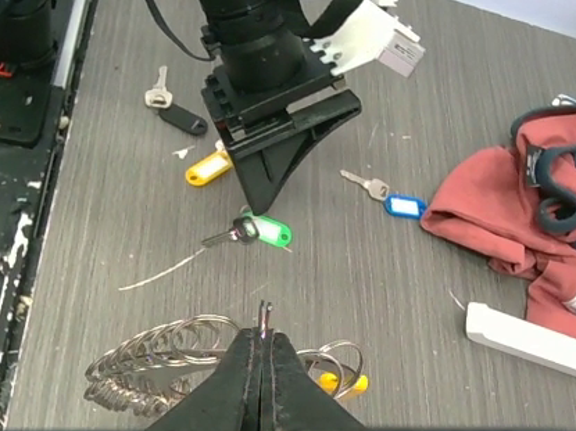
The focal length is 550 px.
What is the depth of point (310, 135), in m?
0.396
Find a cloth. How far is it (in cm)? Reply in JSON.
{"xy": [572, 208], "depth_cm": 52.5}
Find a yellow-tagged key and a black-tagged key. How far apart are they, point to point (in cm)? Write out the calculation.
Yellow-tagged key: at (214, 166), depth ≈ 48.7 cm
Black-tagged key: at (174, 115), depth ≈ 50.1 cm
Difference across the image ≈ 6.4 cm
Depth difference = 50.1 − 48.7 = 1.4 cm
Distance = √(difference across the image² + depth difference²) = √(6.4² + 1.4²) = 6.6 cm
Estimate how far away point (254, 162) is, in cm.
40.1
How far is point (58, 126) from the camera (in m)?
0.476
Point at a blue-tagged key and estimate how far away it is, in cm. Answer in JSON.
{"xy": [399, 205], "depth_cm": 53.6}
